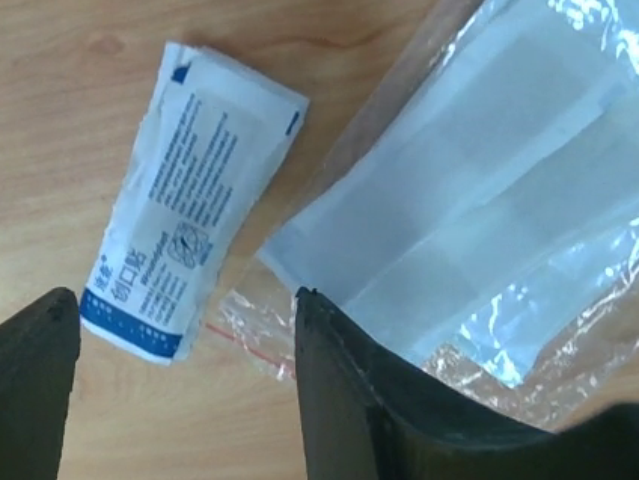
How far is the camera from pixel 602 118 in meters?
0.15

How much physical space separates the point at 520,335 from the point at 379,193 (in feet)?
0.17

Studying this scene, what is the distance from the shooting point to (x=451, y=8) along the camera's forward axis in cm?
15.1

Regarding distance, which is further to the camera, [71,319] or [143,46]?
[143,46]

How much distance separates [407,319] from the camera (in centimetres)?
16.3

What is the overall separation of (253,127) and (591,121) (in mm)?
73

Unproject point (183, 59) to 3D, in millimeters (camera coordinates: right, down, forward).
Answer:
(-32, -43, 149)

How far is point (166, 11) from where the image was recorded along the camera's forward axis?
152 millimetres

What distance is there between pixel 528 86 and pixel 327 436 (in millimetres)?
92

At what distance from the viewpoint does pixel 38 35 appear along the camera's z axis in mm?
155

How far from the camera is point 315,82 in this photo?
0.516ft

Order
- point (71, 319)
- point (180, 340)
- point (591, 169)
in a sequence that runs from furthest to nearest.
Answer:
point (180, 340), point (591, 169), point (71, 319)

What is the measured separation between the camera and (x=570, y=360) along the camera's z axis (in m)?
0.18

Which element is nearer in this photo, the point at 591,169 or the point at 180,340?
the point at 591,169

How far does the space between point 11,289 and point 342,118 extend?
0.11 meters

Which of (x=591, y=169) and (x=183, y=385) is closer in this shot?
(x=591, y=169)

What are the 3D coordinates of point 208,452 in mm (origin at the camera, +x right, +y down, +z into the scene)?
(-34, 64, 195)

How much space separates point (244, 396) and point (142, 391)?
0.03 m

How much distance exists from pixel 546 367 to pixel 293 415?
6.8cm

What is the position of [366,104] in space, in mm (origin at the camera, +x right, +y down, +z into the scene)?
(11, -32, 159)

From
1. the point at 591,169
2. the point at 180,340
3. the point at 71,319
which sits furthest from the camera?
the point at 180,340

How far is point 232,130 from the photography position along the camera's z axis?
0.500 feet

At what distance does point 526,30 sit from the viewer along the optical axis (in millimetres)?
145
